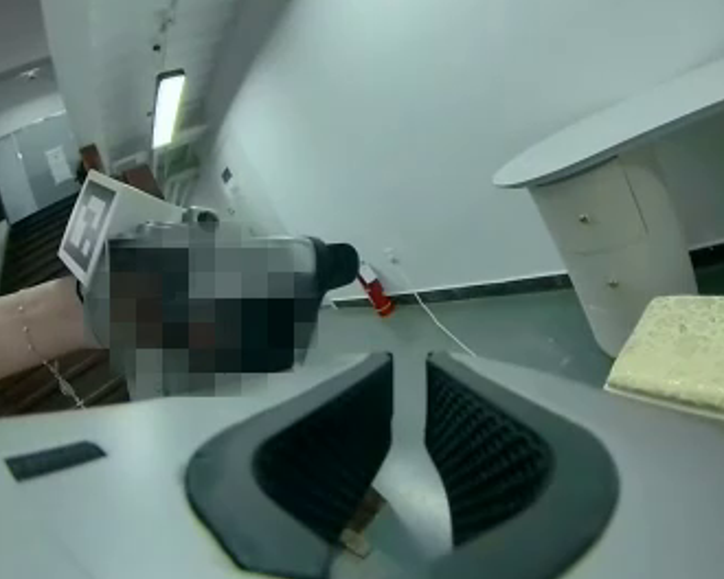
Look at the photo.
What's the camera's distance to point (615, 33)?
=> about 67 centimetres
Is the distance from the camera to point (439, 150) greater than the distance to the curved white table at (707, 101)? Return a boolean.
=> true
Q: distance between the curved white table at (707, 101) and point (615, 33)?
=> about 56 centimetres
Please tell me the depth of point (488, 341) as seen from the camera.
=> about 146 centimetres
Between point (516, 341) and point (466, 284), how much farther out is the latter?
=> about 45 centimetres
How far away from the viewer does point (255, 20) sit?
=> about 165 centimetres
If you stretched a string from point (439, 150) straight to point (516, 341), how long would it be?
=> about 93 centimetres
